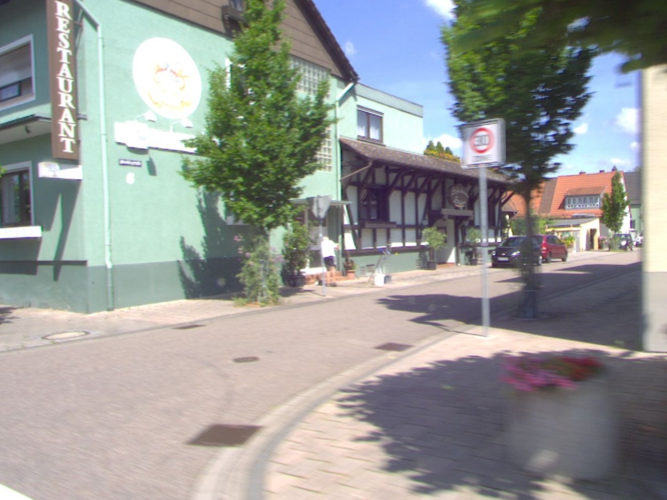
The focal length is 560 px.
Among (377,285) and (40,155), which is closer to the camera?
(40,155)

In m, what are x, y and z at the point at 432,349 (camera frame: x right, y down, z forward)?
(1.43, 1.37, 7.95)

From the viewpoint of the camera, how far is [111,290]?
13885mm

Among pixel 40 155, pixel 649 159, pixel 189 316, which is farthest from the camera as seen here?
pixel 40 155

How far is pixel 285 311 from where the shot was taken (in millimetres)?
13095

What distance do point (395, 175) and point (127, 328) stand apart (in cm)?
1501

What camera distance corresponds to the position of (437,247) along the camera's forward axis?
25.2 m

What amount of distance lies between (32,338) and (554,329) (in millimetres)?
9319

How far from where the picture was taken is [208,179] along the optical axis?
543 inches

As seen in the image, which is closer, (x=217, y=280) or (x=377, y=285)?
(x=217, y=280)

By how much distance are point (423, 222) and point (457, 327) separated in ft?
52.4

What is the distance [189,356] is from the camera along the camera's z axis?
8118 millimetres

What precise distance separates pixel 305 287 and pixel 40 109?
865cm

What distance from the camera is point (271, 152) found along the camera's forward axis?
44.2ft

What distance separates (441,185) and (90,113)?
17.2m

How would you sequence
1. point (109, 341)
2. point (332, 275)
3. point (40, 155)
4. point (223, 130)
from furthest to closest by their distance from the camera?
point (332, 275)
point (40, 155)
point (223, 130)
point (109, 341)

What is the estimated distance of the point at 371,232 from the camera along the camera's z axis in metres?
22.7

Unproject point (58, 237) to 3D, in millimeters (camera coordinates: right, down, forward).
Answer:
(-6601, -291, 14357)

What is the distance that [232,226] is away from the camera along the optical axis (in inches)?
666

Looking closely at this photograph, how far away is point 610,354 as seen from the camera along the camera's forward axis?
6505 millimetres

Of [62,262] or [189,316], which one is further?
[62,262]

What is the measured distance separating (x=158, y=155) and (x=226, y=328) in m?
6.16

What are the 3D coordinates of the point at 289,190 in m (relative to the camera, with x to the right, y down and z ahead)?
(-1.07, -1.43, 14.19)
